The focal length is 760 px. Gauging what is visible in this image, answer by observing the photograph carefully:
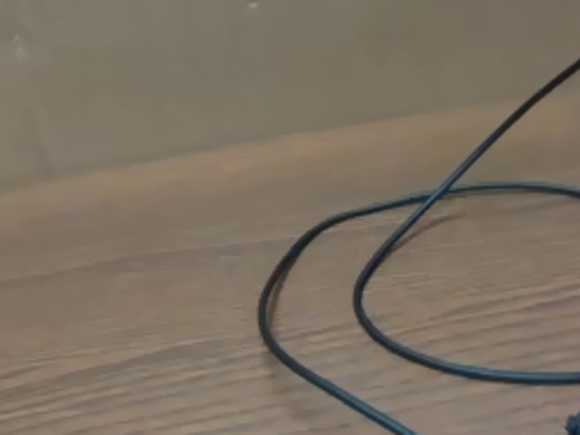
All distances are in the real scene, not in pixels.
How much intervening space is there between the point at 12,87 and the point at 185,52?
0.148 metres

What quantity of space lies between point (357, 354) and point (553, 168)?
0.717ft

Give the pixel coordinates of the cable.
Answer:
(487, 187)

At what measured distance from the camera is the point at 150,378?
39.4 centimetres

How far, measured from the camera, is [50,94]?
23.98 inches

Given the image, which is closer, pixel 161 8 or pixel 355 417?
pixel 355 417

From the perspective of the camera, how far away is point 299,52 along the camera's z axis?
2.008 feet

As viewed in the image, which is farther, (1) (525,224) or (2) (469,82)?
(2) (469,82)

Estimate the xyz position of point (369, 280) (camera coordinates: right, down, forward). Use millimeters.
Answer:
(44, 35, 443)

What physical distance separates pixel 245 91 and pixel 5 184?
226 millimetres

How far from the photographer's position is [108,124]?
625 millimetres

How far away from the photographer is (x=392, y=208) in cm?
50.9

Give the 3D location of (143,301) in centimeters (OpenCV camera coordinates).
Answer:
(-8.9, 5.0, 45.5)

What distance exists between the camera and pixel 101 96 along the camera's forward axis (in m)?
0.614

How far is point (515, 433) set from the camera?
33.4 cm

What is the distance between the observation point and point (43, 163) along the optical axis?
0.637m

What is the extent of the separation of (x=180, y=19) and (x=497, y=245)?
302 mm

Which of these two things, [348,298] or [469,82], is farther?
[469,82]
